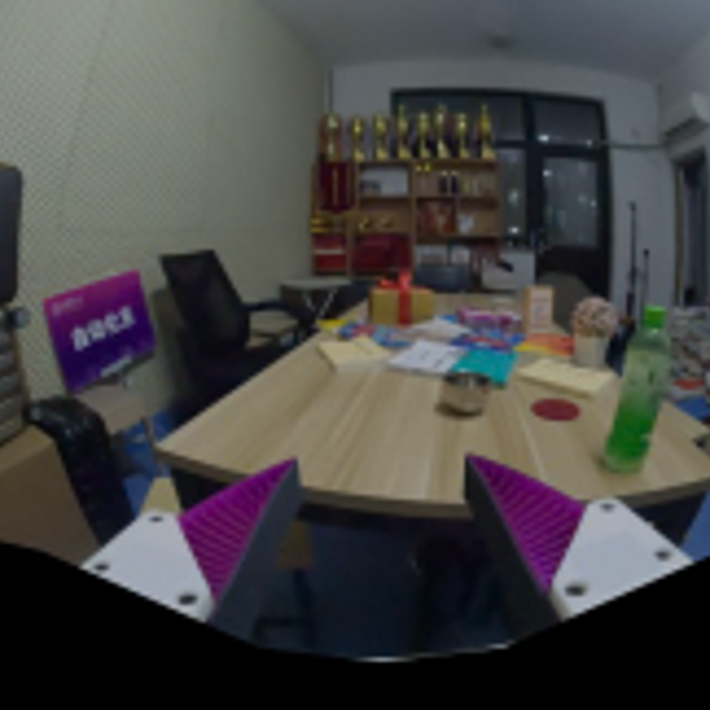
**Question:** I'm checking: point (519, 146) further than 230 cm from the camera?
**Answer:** Yes

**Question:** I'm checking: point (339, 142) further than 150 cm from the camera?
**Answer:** Yes

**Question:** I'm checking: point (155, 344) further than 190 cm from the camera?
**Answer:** No

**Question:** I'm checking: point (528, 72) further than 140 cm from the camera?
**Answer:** Yes

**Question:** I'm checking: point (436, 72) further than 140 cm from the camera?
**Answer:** Yes

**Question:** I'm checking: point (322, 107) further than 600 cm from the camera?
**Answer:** No

